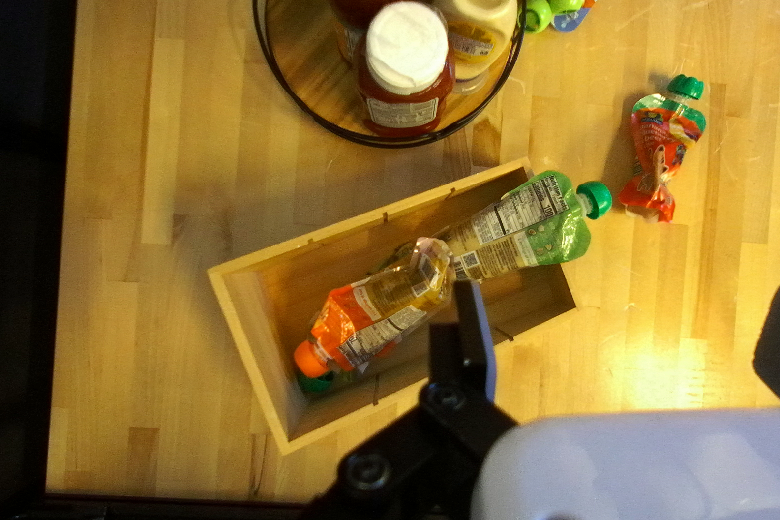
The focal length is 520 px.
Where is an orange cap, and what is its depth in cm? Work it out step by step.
Pixel: (312, 365)
Opposite edges: (298, 346), (319, 376)
Span in the image = √((319 − 298)² + (376 − 346)²) = 37 px
Physical span ≈ 3.1 cm
Distance = focal length × physical span ÷ span in the image = 520 × 3.1 ÷ 37 = 43.6 cm
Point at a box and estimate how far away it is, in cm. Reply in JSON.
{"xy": [272, 284], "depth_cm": 48.5}
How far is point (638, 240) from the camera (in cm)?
51.8
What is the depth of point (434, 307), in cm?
43.7
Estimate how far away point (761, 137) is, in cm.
52.4
